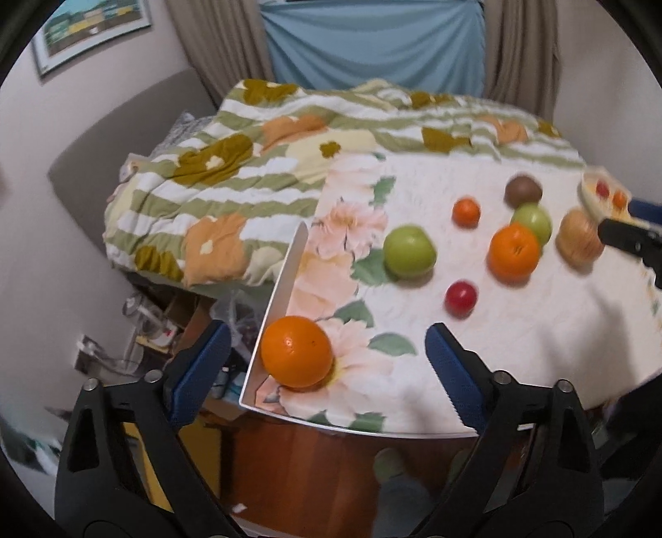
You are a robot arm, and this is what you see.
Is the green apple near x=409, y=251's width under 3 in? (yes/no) yes
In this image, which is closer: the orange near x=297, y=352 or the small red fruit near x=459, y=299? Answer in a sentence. Depth-wise, of the orange near x=297, y=352 and the small red fruit near x=459, y=299, the nearer is the orange.
